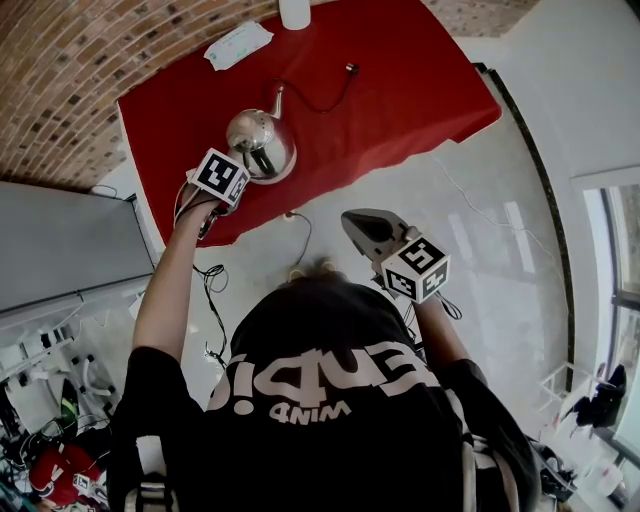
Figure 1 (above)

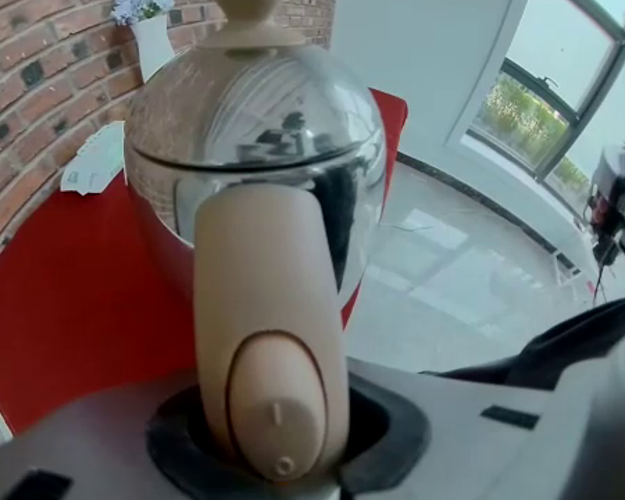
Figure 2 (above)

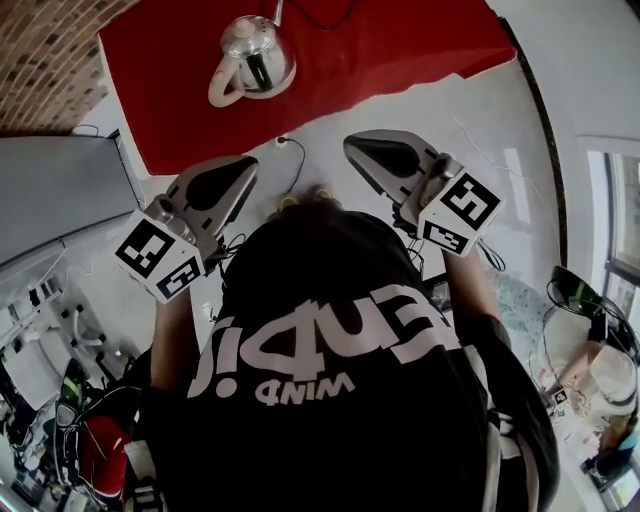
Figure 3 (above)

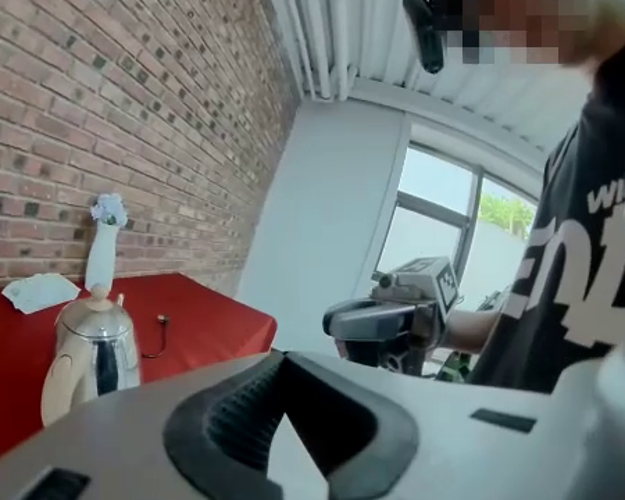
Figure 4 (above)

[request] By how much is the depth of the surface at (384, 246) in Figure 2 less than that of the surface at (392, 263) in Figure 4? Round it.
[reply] 85 cm
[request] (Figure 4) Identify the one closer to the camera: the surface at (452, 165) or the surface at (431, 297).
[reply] the surface at (431, 297)
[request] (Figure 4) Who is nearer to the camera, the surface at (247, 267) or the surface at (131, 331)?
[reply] the surface at (131, 331)
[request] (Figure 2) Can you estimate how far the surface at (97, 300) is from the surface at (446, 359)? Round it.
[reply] 142 cm
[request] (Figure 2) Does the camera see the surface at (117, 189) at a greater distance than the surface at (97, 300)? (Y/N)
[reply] Y
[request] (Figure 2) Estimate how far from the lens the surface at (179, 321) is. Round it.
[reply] 19 cm
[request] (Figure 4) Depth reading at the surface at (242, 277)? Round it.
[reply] 195 cm
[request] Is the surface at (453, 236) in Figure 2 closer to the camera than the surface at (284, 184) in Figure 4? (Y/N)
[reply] Y
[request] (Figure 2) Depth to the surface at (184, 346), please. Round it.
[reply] 18 cm
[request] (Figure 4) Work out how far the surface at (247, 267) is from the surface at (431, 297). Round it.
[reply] 188 cm
